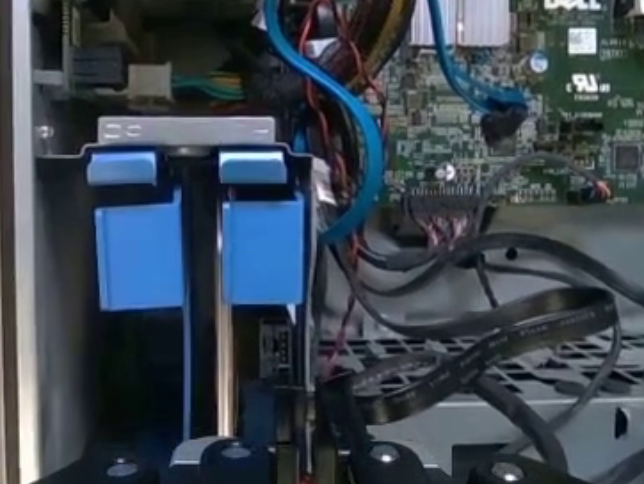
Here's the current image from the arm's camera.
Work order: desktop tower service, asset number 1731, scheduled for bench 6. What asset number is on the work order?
The asset number is 1731.
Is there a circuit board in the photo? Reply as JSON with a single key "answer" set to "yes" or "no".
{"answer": "yes"}
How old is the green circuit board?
Can't tell from the photo.
Which is farther away in this picture, the green motherboard at 595,59 or the surface at 32,340?
the green motherboard at 595,59
At what distance from the camera does the point at 260,242 appear? No need to be exact.
around 176 millimeters
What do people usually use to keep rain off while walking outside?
An umbrella or raincoat.
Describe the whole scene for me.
This is a view into an open computer case. Two blue plastic pieces sit in a bay on the left, a green circuit board is at the upper right, and cables in blue, black, red and other colours run between them. Dark rounded parts with screws show along the bottom edge.
From where this photo was taken, how far away is the surface at 281,374? No need to be exact.
around 188 millimeters
